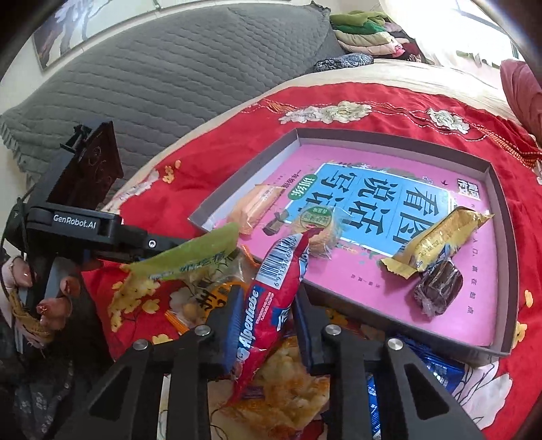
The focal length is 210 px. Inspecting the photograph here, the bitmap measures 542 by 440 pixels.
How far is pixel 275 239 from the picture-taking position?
196 millimetres

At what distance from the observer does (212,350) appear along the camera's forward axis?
70 millimetres

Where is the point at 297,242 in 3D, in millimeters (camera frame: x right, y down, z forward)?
(16, 3, 114)

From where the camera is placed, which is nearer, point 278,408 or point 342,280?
point 278,408

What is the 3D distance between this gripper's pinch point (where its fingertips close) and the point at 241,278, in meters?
0.021

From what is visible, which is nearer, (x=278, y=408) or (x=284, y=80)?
(x=278, y=408)

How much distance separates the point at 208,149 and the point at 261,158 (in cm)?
18.7

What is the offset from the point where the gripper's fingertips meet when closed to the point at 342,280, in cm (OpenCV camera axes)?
(5.5, -0.4, 1.9)

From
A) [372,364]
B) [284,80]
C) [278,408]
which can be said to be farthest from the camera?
[284,80]

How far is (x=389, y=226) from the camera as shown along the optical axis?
0.537 ft

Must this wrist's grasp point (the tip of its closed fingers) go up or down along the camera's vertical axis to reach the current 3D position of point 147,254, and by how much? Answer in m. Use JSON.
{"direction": "up", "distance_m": 0.024}

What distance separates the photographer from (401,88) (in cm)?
37.8

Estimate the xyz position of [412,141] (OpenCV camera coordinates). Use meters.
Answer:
(0.182, -0.121, 0.198)

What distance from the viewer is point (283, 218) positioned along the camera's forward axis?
8.40 inches

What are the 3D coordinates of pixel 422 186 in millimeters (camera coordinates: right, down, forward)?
(170, -56, 180)

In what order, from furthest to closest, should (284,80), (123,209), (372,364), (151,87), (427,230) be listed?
(284,80) → (151,87) → (123,209) → (427,230) → (372,364)

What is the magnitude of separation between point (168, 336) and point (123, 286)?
101 mm

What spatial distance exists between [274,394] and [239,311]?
53 mm

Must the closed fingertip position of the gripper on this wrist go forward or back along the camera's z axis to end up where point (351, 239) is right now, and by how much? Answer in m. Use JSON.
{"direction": "forward", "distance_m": 0.039}

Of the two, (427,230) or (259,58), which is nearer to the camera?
(427,230)

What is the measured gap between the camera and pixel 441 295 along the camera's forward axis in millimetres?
89

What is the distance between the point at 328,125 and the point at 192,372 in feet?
1.315

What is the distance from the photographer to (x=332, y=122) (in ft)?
1.112

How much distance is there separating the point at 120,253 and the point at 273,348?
12.1cm

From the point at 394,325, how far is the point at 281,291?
6.8 cm

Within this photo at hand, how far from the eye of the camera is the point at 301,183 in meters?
0.244

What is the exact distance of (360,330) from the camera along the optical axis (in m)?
0.119
